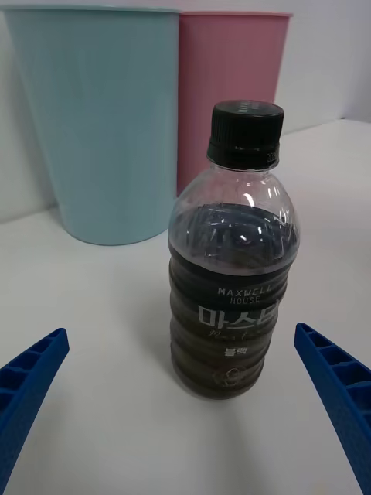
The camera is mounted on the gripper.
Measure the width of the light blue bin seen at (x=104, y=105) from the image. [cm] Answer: Approx. 14.1 cm.
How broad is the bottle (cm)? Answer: Approx. 6.3 cm.
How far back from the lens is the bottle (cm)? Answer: Approx. 13.7 cm.
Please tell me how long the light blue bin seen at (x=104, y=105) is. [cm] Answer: Approx. 22.1 cm.
